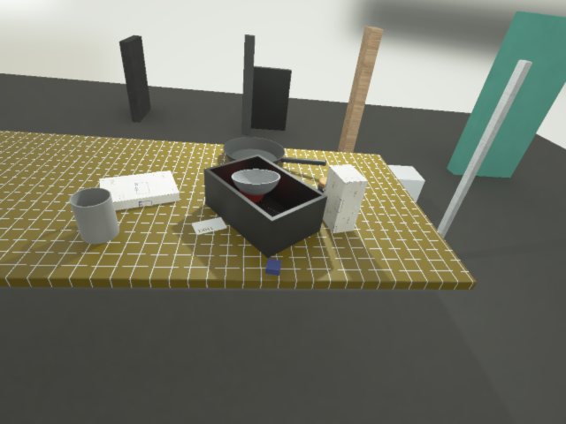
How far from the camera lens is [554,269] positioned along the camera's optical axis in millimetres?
2270

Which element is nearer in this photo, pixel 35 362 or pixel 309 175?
pixel 309 175

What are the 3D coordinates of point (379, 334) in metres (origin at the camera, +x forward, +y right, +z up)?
(1.678, 0.506, -0.640)

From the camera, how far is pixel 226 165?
958 mm

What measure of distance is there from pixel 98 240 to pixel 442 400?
1.534 m

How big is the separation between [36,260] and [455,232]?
103.01 inches

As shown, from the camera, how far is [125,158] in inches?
46.03

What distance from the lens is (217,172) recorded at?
3.112ft

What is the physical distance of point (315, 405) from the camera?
1.356 metres

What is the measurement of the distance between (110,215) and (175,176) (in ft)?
1.139

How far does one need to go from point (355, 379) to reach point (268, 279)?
1000mm

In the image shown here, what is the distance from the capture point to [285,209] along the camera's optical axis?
3.286ft

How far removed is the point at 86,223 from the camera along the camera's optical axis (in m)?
0.757

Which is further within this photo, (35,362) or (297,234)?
(35,362)

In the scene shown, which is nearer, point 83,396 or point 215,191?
point 215,191

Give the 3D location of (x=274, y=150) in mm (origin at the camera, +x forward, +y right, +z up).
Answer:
(1318, -34, 252)

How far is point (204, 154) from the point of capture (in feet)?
4.156
